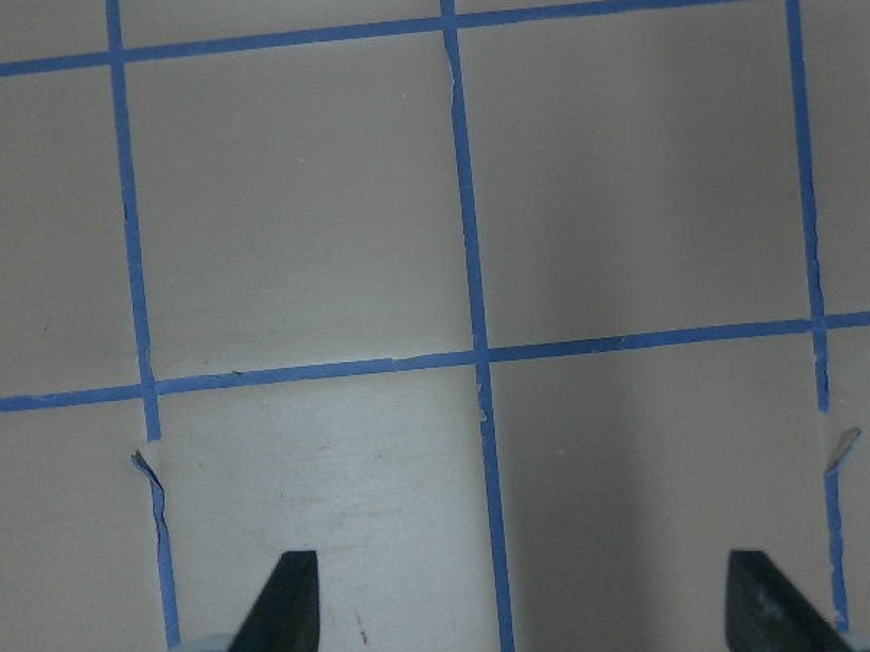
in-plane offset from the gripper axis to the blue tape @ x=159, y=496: 23.4 centimeters left; 9.9 centimeters down
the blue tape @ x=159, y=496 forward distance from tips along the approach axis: 31.3 centimeters
